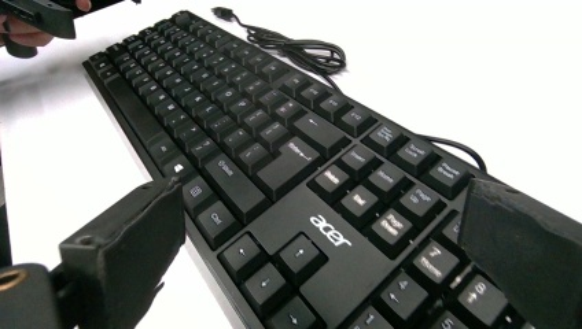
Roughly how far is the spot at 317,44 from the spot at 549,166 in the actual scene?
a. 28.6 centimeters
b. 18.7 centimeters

b.

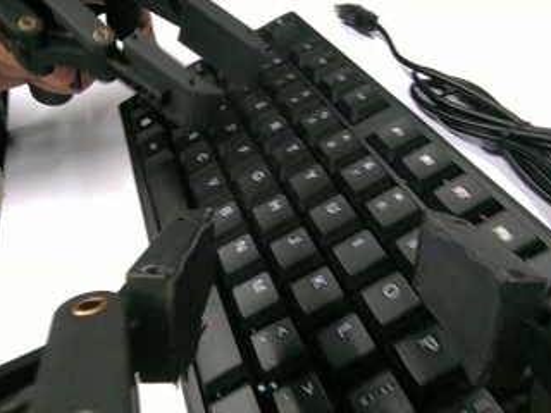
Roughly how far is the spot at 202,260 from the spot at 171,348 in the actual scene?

2.0 centimeters

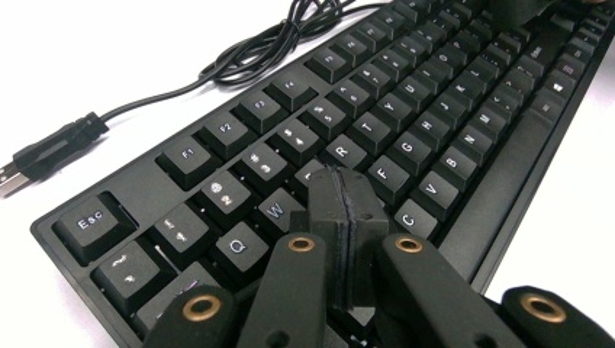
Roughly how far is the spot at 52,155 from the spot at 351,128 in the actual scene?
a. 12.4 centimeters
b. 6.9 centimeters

a.

